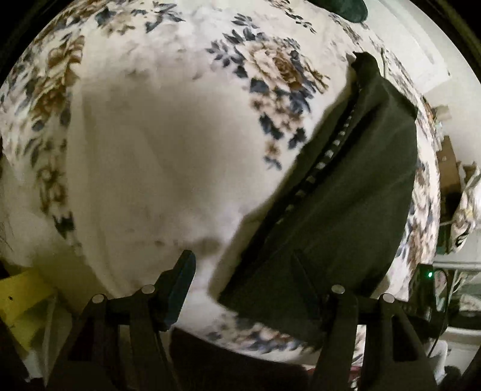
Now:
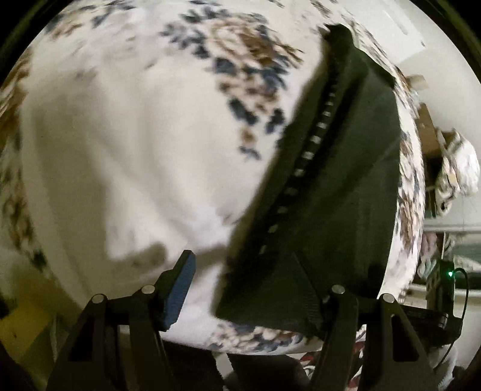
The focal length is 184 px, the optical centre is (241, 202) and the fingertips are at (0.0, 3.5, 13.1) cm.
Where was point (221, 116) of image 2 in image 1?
[251, 129]
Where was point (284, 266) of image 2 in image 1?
[285, 263]
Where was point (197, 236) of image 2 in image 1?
[218, 228]
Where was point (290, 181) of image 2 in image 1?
[301, 185]
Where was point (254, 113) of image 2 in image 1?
[280, 129]
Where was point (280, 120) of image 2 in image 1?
[301, 138]
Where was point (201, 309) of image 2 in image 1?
[206, 296]
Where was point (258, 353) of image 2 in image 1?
[252, 353]
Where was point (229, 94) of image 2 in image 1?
[260, 111]
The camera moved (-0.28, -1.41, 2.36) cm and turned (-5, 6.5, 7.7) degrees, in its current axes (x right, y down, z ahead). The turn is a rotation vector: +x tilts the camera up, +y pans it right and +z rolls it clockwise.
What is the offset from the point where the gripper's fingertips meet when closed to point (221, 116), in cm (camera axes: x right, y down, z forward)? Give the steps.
Match in image 1: (251, 129)
Lens distortion: small
With the camera's turn undone = (251, 129) rotated by (5, -6.5, -7.7) degrees = (219, 110)
Parallax in y = 110 − 116 = -6 px, too small to triangulate
Depth by eye ≈ 13.7 cm
Right of the camera ≈ -1.7 cm
Down from the camera ≈ -7.1 cm
Offset = (right, down, depth) − fingertips = (-1.7, -7.1, 13.7) − (0.0, 3.5, 13.1) = (-1.7, -10.6, 0.6) cm
Between the fingers? no
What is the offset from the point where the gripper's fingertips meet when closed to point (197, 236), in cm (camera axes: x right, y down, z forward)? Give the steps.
Match in image 1: (218, 228)
Lens distortion: small
With the camera's turn undone = (218, 228) rotated by (5, -6.5, -7.7) degrees = (199, 216)
Parallax in y = 216 − 236 = -20 px
Pixels from centre = 216 − 202 = 14 px
Depth = (focal length × move down − pixels from centre × move ahead) / parallax = (184 × (-1.41) − 14 × 2.36) / (-20) = (-259.44 − 33.04) / (-20) = -292.48 / (-20) = 14.6 cm
Right of the camera = (x − centre x) × depth / focal length = (197 − 241) × 14.6 / 184 = -3.5 cm
Down from the camera = (y − centre y) × depth / focal length = (236 − 202) × 14.6 / 184 = 2.7 cm
Offset = (right, down, depth) − fingertips = (-3.5, 2.7, 14.6) − (0.0, 3.5, 13.1) = (-3.5, -0.8, 1.5) cm
Between the fingers? no
